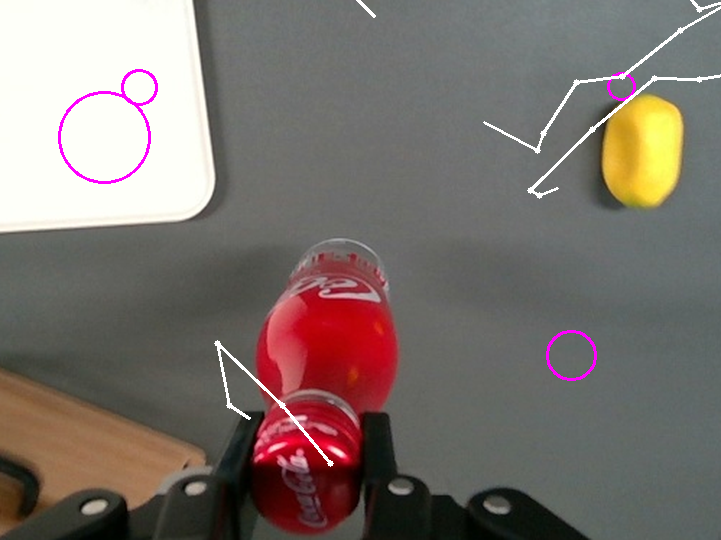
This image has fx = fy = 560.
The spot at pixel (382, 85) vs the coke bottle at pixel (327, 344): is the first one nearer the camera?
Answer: Nope.
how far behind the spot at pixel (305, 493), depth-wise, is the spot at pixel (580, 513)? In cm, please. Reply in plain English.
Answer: by 41.3 centimetres
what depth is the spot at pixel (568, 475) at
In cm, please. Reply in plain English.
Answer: Around 52.6 centimetres.
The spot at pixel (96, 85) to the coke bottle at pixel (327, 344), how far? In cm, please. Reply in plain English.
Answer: I get 33.3 centimetres.
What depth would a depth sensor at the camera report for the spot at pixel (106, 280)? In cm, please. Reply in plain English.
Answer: I'd say 45.0 centimetres.
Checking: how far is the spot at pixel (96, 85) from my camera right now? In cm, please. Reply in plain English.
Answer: Roughly 40.1 centimetres.
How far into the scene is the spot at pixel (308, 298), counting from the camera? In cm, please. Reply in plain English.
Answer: 19.8 centimetres, roughly.
